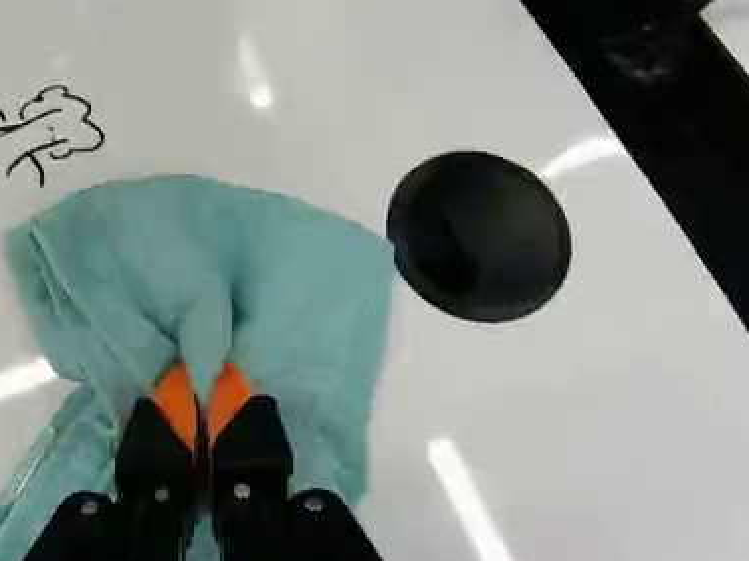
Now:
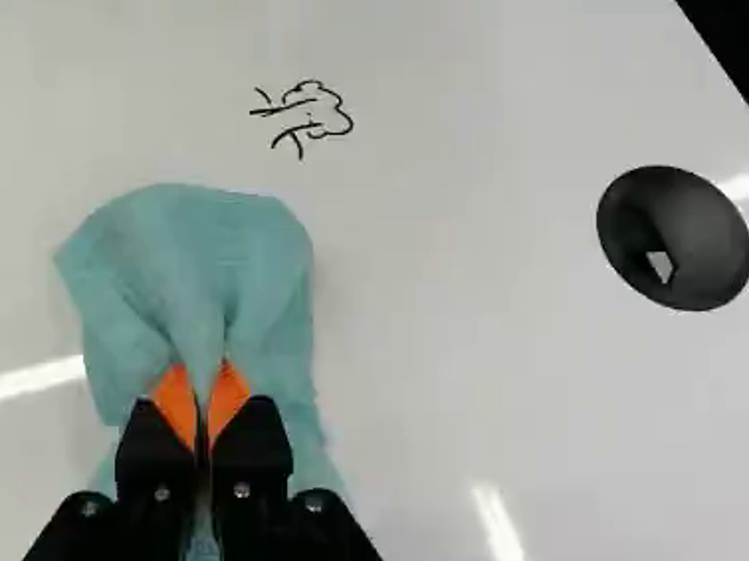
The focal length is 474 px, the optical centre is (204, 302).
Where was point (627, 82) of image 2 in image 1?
[422, 51]
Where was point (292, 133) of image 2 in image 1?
[31, 155]
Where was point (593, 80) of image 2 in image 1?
[383, 53]
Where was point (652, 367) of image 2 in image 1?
[452, 395]
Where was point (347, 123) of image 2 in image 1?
[98, 136]
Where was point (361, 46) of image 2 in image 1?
[114, 38]
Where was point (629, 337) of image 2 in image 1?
[425, 363]
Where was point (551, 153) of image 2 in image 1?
[335, 148]
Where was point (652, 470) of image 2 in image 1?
[455, 521]
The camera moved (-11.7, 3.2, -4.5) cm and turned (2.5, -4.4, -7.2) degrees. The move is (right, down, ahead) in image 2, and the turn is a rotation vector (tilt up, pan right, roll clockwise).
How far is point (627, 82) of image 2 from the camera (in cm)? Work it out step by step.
In image 1: (422, 51)
Lens distortion: too large to triangulate
Depth: about 30.2 cm
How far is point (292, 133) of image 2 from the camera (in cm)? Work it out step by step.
In image 1: (31, 155)
Lens distortion: small
Corrected for the turn = (31, 155) rotated by (-2.5, 4.4, 7.2) degrees = (91, 163)
Shift in x = 91 - 292 = -201 px
Pixels from centre = 91 - 204 = -113 px
Depth = (focal length * move right - pixels from centre * move ahead) / shift = (474 * (-11.7) - (-113) * (-4.5)) / (-201) = (-5545.8 - 508.5) / (-201) = -6054.3 / (-201) = 30.1 cm
